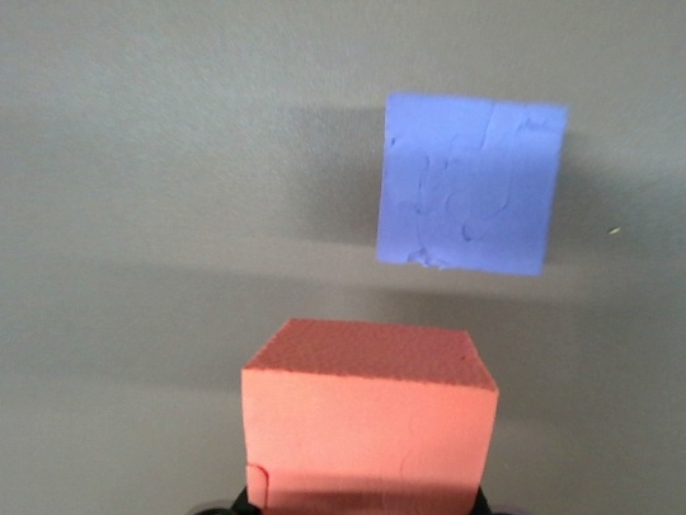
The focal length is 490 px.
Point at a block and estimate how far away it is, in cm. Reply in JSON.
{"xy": [367, 418], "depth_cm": 11.4}
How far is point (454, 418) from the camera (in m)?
0.115
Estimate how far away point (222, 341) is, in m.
0.254
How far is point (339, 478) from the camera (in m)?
0.118
